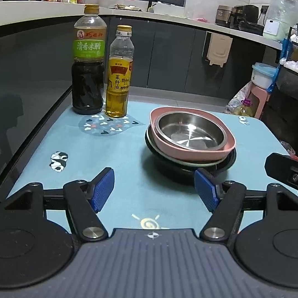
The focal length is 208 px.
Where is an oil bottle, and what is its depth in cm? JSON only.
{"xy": [119, 74], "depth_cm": 44.4}
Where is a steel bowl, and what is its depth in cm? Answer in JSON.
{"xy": [190, 131], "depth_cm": 37.9}
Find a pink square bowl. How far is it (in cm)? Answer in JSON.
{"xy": [228, 146], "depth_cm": 31.2}
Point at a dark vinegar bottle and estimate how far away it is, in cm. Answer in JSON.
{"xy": [88, 63], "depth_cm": 42.8}
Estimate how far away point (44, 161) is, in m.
0.327
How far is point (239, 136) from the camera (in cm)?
50.5
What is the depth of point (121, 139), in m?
0.425
